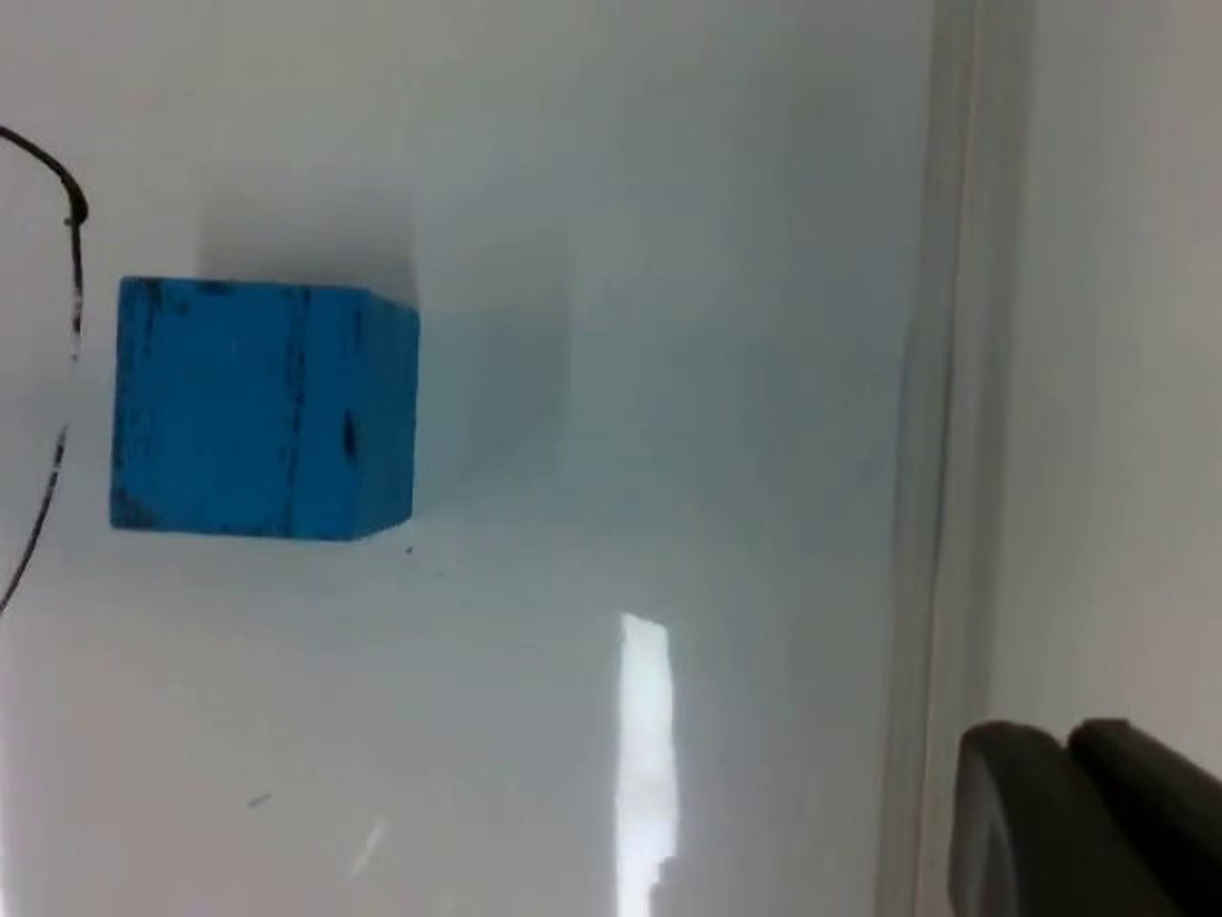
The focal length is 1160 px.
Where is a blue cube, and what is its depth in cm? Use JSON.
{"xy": [262, 405], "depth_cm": 23.1}
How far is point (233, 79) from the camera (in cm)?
28.3
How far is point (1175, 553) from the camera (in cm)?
27.0
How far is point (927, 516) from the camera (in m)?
0.272
